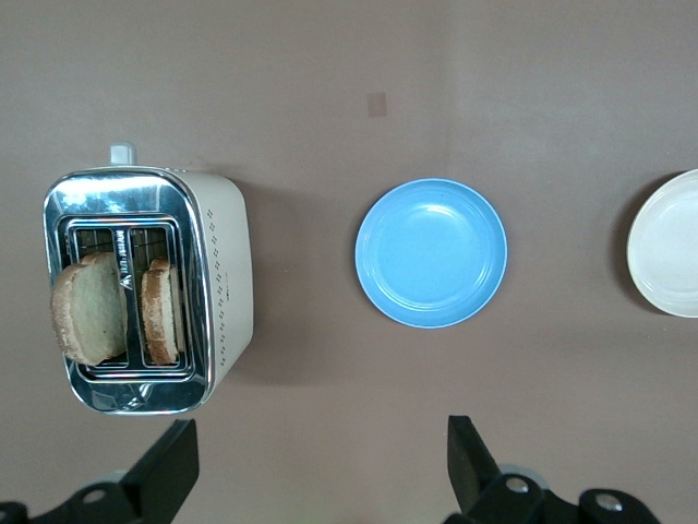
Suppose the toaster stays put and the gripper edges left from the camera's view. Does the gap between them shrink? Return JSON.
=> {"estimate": "yes"}
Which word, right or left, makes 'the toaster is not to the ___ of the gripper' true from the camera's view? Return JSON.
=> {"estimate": "right"}
